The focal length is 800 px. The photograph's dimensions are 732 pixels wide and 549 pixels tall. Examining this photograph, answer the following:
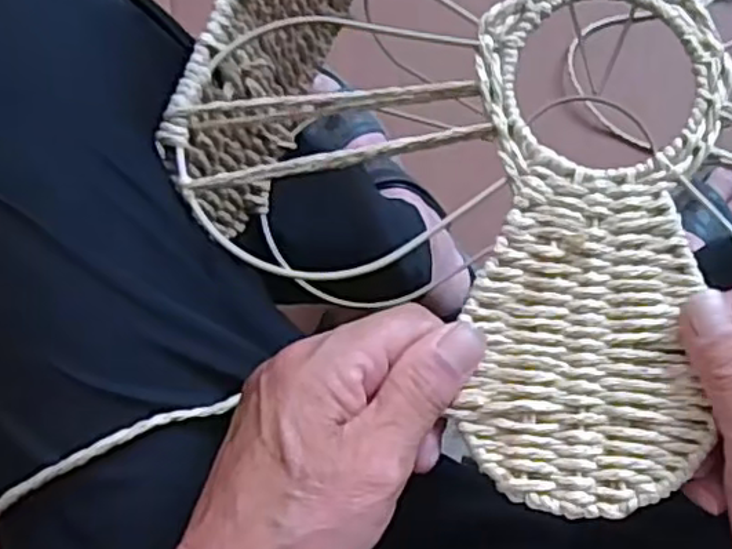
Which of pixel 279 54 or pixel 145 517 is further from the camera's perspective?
pixel 279 54

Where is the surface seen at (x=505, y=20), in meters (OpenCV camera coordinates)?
(0.062, -0.108, 0.345)

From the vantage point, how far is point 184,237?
0.35m

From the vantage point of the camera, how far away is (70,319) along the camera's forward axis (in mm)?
327

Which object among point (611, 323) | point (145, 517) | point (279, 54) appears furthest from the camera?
point (279, 54)

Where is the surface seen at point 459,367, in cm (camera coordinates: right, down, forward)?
(3.8, 3.7, 31.3)

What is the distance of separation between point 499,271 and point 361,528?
115 millimetres

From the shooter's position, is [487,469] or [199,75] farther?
[199,75]

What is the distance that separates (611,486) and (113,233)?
213 mm

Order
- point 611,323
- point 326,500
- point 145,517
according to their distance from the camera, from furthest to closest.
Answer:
point 145,517 > point 611,323 > point 326,500

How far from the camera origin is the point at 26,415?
342 mm

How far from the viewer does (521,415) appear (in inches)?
12.40

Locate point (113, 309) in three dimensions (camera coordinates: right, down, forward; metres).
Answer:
(-0.089, 0.015, 0.333)

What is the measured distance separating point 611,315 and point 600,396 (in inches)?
1.33

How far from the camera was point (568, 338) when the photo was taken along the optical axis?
0.32m

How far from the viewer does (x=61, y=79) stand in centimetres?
33.1

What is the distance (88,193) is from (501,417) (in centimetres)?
17.3

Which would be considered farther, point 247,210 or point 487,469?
point 247,210

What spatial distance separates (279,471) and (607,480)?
12.6cm

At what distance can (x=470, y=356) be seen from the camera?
315mm

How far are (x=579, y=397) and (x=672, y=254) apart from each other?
0.07 metres

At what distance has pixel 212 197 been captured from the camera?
42.2 centimetres

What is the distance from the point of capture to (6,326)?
0.34 meters
